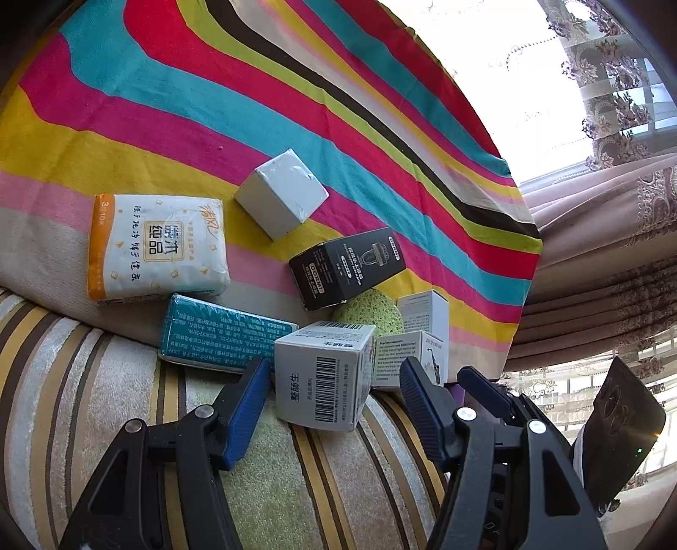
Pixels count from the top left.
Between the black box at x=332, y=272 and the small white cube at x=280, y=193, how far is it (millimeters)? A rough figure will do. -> Roughly 57 millimeters in a straight line.
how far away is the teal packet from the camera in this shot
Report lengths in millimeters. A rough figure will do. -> That's 107 millimeters.
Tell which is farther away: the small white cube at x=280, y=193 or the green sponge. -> That's the green sponge.
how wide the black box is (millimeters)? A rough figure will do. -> 37 millimeters
